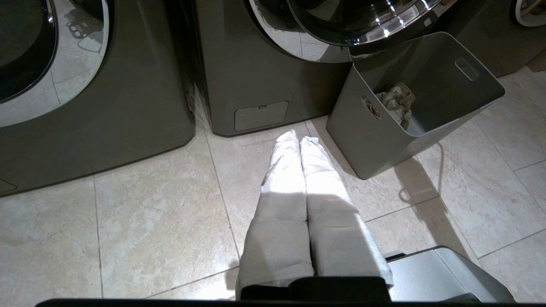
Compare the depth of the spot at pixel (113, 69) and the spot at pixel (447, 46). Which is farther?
Between the spot at pixel (113, 69) and the spot at pixel (447, 46), the more distant from the lens is the spot at pixel (447, 46).

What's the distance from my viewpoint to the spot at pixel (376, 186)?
The distance from the camera to the spot at pixel (376, 186) is 87.7 cm.

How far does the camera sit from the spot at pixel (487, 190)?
The spot at pixel (487, 190) sits 92.1 cm from the camera.

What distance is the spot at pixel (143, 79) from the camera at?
The z-distance from the camera to the spot at pixel (143, 79) is 57.2 cm.

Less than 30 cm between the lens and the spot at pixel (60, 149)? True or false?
False

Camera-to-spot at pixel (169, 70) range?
The picture puts the spot at pixel (169, 70) at a depth of 59.5 cm.

